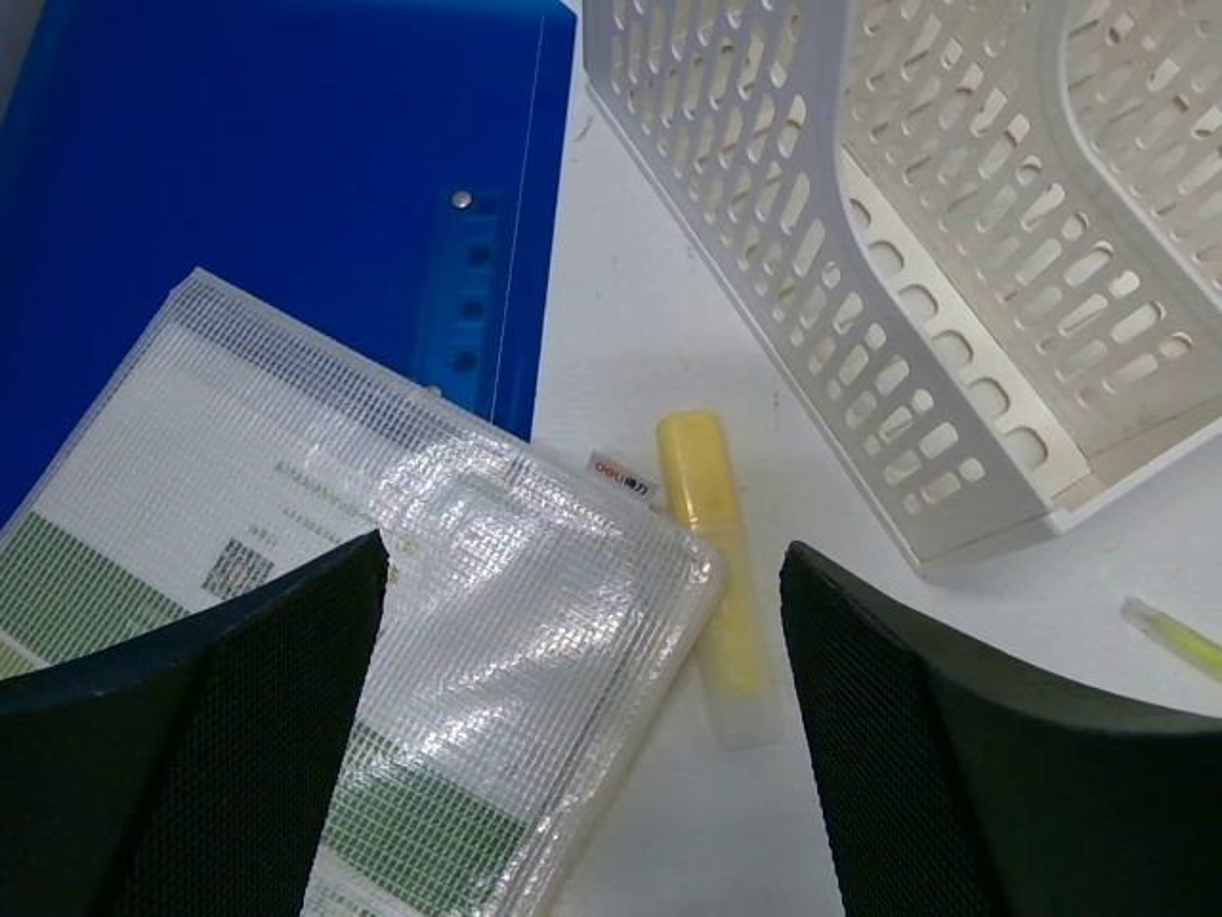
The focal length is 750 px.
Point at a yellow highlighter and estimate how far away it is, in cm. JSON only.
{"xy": [701, 516], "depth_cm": 26.3}
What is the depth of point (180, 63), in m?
0.327
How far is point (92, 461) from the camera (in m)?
0.269
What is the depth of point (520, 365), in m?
0.291
